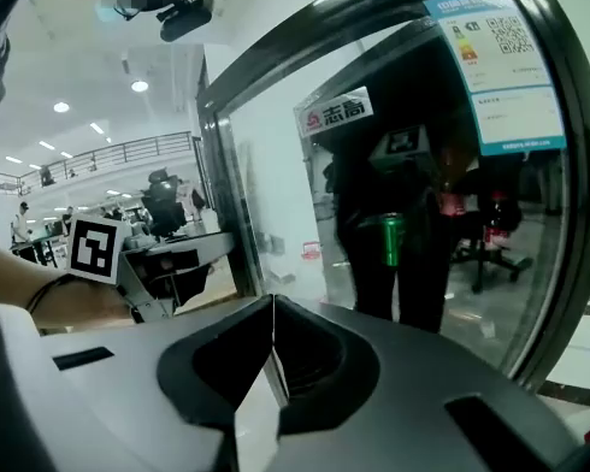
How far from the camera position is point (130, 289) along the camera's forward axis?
14.1cm

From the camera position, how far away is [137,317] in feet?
0.511

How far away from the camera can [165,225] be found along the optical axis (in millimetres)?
1805

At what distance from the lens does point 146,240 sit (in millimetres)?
185

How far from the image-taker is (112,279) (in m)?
0.123

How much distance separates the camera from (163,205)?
179.0 centimetres

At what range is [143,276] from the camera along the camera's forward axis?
0.153m

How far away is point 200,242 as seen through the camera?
0.604 ft

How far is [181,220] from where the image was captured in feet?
6.727
